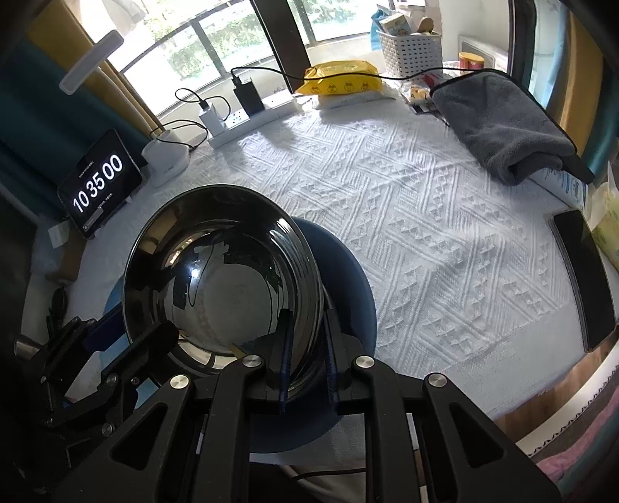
Give the pixel coordinates of the blue plate.

(348,271)

Where in the image do you see the steel bowl, and how far from the camera (in cm)?

(220,271), 15.2 cm

